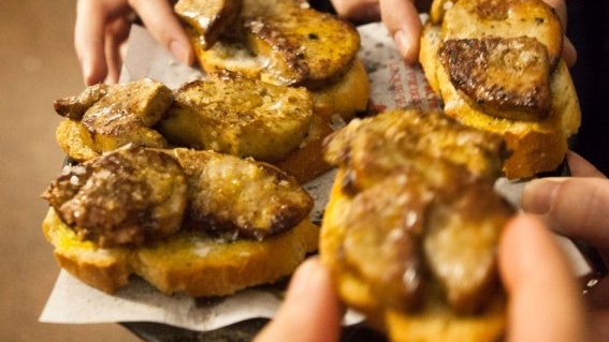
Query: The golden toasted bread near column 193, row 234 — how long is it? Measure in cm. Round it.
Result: 10 cm.
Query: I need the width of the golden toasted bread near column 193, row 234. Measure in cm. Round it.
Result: 5 cm.
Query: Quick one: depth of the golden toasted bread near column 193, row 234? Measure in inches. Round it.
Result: 15 in.
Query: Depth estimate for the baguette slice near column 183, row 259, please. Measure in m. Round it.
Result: 0.38 m.
